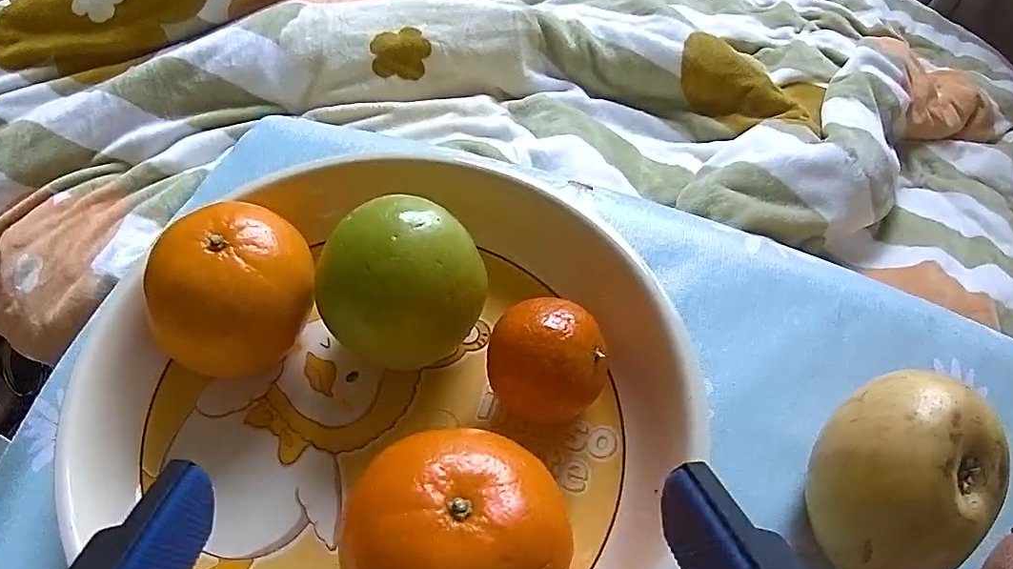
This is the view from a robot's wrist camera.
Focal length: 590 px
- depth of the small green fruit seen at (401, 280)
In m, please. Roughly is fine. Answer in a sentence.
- The small green fruit seen at (401, 280) lies at roughly 0.16 m from the camera.
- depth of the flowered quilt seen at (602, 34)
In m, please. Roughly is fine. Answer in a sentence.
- The flowered quilt seen at (602, 34) lies at roughly 0.56 m from the camera.
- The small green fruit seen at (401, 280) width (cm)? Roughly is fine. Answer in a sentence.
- The estimated width of the small green fruit seen at (401, 280) is 5 cm.
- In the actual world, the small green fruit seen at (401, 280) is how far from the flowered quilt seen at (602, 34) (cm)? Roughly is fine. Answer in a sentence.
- Going straight from the small green fruit seen at (401, 280) to the flowered quilt seen at (602, 34) covers 52 cm.
